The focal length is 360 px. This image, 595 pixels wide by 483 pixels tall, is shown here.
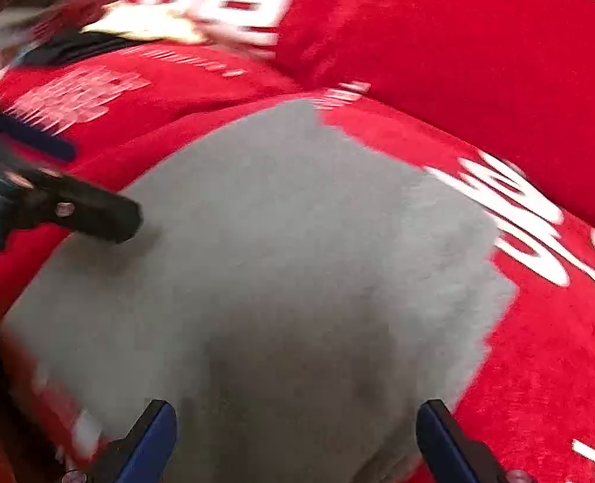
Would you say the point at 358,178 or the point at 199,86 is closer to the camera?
the point at 358,178

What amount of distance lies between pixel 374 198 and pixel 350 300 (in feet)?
0.282

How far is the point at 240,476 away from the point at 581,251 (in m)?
0.411

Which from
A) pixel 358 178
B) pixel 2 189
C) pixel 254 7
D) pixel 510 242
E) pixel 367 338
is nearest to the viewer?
pixel 2 189

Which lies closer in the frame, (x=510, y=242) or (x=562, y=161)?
(x=510, y=242)

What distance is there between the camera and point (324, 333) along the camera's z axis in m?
0.138

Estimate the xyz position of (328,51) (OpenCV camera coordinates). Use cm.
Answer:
(4.6, -29.4, 50.1)

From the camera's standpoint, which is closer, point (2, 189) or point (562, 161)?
point (2, 189)

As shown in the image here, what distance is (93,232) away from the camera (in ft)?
0.396

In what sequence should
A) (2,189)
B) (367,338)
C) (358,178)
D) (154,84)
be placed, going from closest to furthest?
(2,189)
(367,338)
(358,178)
(154,84)

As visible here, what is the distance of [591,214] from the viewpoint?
1.162ft

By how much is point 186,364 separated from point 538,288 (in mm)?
263

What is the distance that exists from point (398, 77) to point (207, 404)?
0.471 m

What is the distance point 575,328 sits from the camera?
0.220m

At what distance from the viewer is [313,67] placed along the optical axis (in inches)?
21.22

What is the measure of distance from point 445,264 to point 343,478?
115 millimetres

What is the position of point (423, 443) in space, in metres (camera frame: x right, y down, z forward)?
(0.040, 0.060, 0.094)

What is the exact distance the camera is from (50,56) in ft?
1.536

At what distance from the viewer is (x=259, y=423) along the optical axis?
4.46 inches

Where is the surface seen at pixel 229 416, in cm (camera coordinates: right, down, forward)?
(-2.4, 6.1, 11.5)

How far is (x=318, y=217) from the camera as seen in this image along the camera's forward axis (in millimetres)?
191

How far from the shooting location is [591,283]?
0.913 feet

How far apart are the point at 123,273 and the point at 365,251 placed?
115 mm
